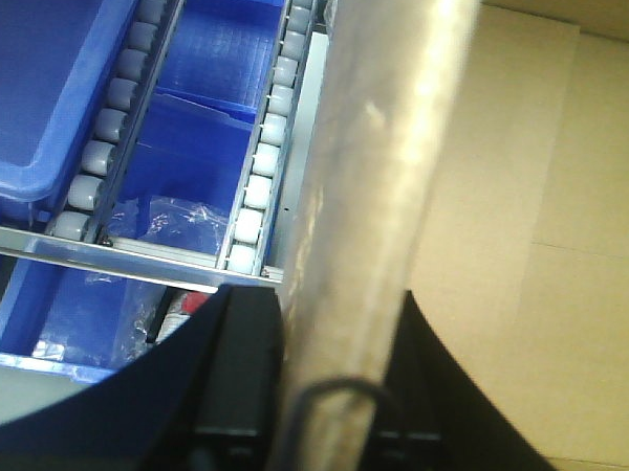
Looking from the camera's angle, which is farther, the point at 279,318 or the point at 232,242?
the point at 232,242

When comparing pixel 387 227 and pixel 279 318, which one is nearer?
pixel 387 227

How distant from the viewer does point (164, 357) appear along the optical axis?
0.277 feet

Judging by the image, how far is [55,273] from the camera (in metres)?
0.884

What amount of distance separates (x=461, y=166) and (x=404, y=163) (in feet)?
0.874

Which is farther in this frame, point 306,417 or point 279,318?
point 279,318

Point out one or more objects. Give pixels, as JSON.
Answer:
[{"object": "clear plastic bag", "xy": [179, 222]}]

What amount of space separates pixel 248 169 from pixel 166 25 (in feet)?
0.675

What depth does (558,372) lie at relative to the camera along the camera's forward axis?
337 mm

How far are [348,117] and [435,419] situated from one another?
0.046m

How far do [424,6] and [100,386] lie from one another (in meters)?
0.068

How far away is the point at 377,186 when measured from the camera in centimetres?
7.1

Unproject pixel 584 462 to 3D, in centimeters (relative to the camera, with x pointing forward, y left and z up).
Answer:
(35.1, -17.7, -14.9)

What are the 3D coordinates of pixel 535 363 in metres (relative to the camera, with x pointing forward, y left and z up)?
(0.335, -0.139, -0.081)

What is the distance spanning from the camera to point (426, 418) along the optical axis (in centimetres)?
7.5

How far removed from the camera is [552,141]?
0.329 meters

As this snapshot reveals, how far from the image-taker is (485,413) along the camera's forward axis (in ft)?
0.255

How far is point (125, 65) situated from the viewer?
0.527 meters
